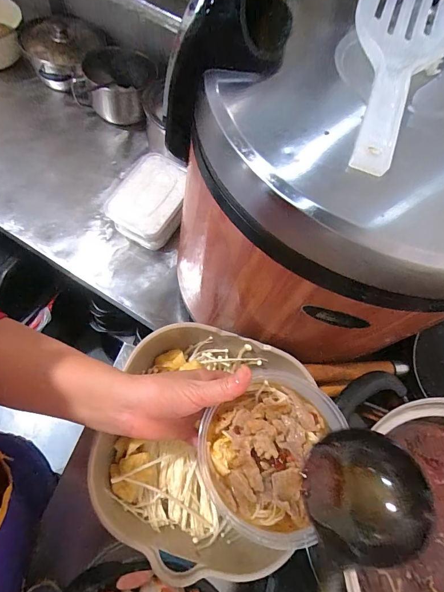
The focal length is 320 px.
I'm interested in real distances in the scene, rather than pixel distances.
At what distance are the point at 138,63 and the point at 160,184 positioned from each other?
0.391 m

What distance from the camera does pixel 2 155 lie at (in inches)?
28.32

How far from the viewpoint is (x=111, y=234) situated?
0.629 metres

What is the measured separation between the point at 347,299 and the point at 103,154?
2.184ft

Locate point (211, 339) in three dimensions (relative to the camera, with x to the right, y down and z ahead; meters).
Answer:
(-0.015, 0.056, 0.406)

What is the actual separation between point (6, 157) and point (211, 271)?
0.660m

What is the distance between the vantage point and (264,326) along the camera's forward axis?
1.251 feet

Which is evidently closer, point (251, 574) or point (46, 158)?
point (251, 574)

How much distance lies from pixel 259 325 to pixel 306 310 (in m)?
0.082

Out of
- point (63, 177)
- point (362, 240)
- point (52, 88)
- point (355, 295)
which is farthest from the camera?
point (52, 88)

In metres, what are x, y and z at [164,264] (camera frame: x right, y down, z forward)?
(-0.112, -0.059, 0.618)

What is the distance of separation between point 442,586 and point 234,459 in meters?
0.255

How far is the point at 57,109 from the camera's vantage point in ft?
2.437

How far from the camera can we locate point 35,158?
2.349 feet

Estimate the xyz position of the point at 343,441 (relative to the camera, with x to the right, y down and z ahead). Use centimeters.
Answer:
(9.9, 12.0, 27.0)

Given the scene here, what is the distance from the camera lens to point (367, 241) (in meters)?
0.236

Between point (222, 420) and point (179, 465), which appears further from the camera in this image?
point (179, 465)

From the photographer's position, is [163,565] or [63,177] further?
[63,177]

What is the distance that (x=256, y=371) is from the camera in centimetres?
32.5

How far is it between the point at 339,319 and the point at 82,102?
2.533 ft

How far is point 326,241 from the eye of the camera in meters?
0.249

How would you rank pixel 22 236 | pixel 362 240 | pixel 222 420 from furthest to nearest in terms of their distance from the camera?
pixel 22 236, pixel 222 420, pixel 362 240

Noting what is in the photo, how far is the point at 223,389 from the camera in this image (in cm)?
28.8
